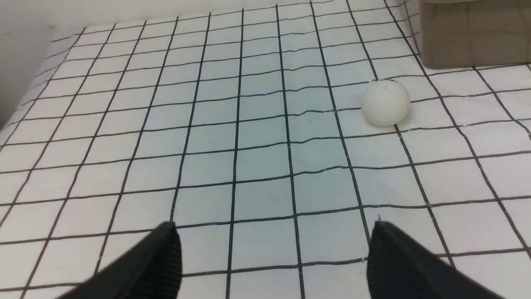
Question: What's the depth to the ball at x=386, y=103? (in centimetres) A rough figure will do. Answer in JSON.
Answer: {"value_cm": 31}

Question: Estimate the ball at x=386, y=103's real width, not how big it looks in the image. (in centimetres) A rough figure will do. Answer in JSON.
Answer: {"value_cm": 4}

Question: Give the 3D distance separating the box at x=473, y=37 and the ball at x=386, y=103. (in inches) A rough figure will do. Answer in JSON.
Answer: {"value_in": 4}

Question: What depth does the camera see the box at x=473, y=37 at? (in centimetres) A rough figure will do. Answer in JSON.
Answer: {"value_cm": 34}

